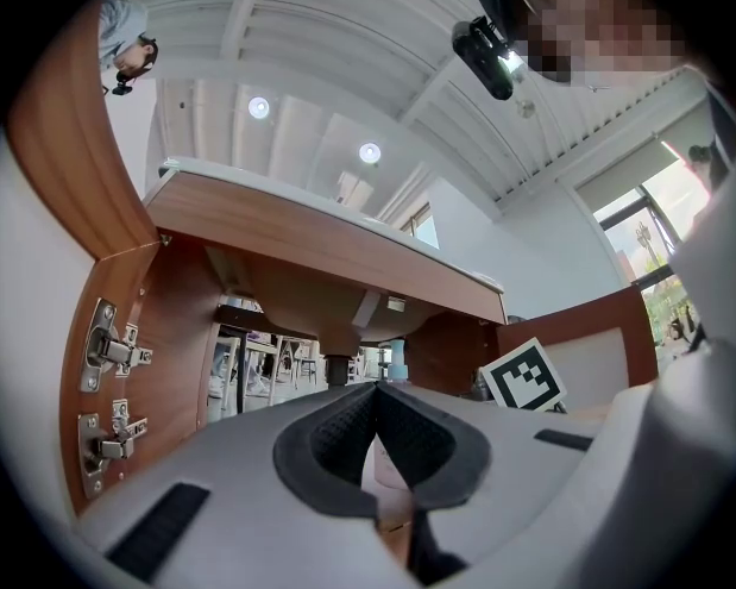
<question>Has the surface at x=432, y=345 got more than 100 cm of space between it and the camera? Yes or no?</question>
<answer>no</answer>
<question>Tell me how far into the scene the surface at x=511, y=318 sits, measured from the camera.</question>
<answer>about 135 cm</answer>
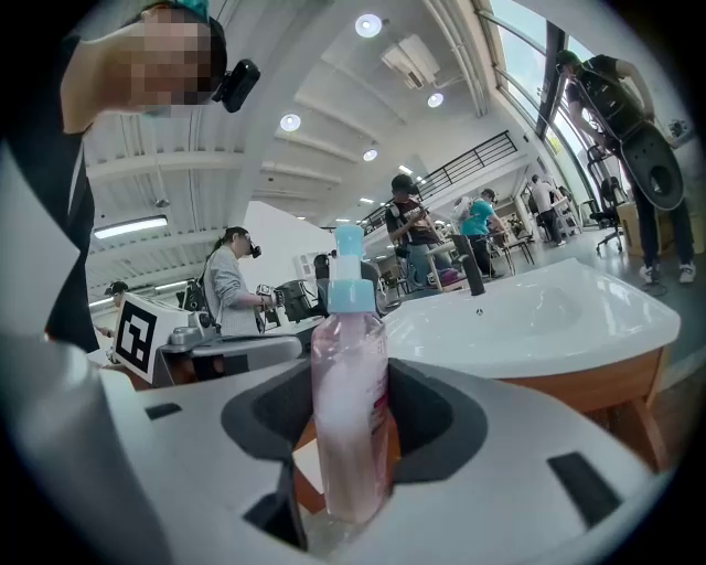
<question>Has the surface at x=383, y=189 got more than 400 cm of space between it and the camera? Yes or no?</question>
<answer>yes</answer>
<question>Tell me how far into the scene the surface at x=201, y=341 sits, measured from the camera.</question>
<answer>about 13 cm</answer>
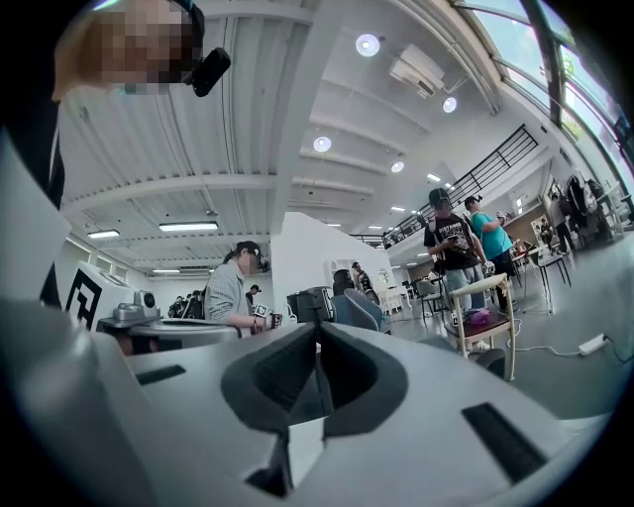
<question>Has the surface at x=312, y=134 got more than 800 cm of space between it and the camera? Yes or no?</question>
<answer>no</answer>
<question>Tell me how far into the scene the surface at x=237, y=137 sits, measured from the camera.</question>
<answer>about 133 cm</answer>
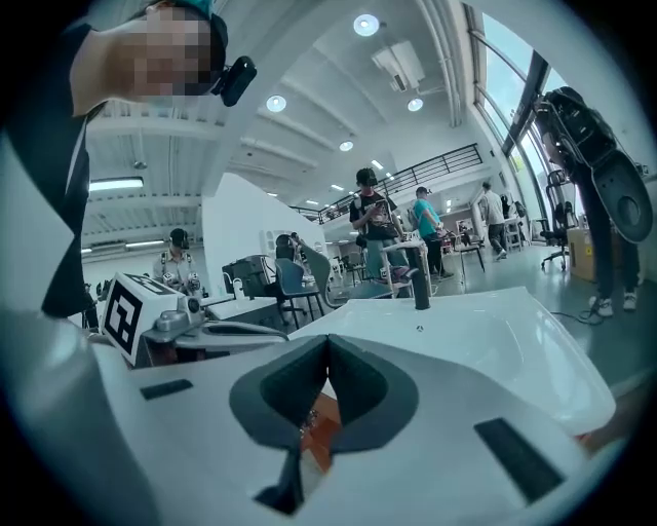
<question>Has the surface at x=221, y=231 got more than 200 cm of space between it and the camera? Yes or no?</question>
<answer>yes</answer>
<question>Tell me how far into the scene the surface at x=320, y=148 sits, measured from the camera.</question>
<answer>about 613 cm</answer>
